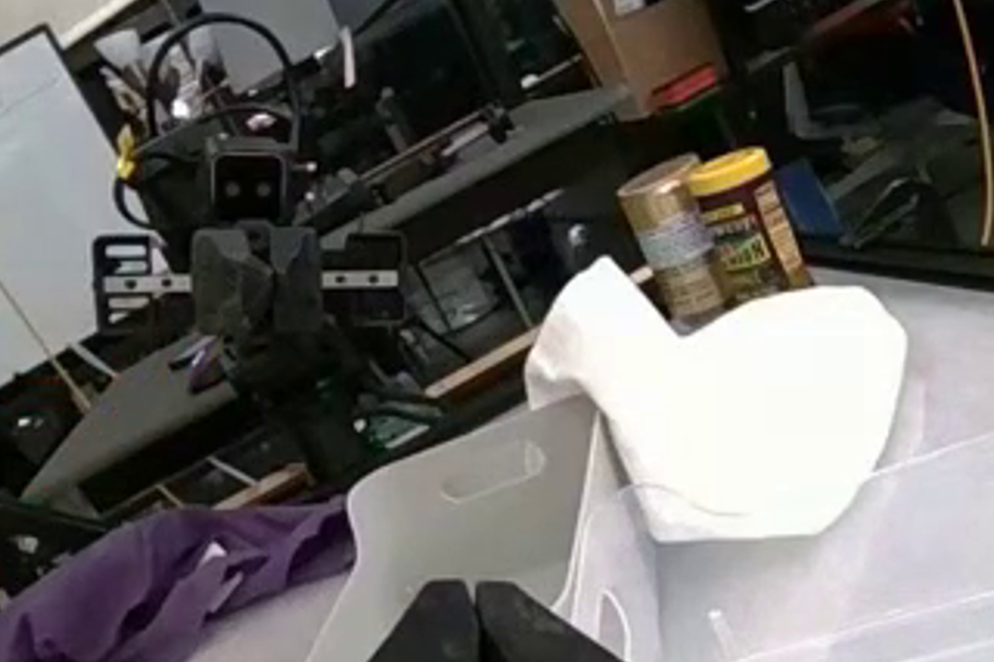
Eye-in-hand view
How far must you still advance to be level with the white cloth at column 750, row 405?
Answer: To be level with the white cloth, the gripper must still advance 351 mm.
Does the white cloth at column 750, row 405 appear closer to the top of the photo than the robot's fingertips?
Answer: Yes.
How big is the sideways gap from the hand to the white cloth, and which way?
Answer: The left/right displacement of the white cloth relative to the tool tip is 158 mm right.
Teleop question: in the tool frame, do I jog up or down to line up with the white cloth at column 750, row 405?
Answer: To aim directly at the white cloth at column 750, row 405, the end effector must shift, in its own frame, down.
